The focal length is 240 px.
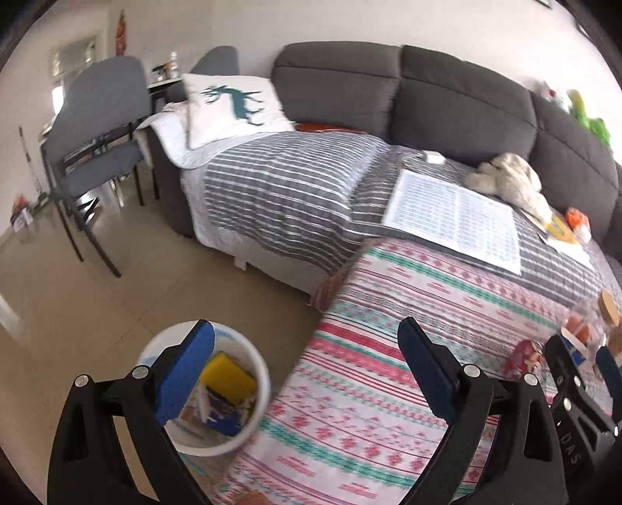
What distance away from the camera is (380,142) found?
76.5 cm

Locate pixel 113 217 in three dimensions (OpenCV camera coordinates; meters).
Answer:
(-1.172, -0.242, 1.098)

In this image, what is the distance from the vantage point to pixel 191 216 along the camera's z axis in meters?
0.772

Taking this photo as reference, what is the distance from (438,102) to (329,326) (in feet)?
2.775

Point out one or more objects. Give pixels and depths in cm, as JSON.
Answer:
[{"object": "yellow sponge", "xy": [229, 383], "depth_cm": 33.5}]

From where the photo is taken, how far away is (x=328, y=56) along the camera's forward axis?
2.443 ft

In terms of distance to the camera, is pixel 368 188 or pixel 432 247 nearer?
pixel 432 247

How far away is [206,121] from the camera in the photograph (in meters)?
0.625

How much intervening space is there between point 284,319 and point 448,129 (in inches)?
32.86

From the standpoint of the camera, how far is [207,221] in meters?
0.706

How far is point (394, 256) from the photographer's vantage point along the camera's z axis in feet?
1.265

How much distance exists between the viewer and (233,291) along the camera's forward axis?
2.404ft

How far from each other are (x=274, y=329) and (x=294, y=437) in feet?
1.468

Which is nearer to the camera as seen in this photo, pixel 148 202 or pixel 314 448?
pixel 314 448

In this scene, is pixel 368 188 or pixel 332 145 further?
pixel 332 145

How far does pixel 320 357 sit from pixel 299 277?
373 millimetres

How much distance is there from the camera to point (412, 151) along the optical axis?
0.691 metres

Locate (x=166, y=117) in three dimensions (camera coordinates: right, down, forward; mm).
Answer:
(-448, -448, 573)
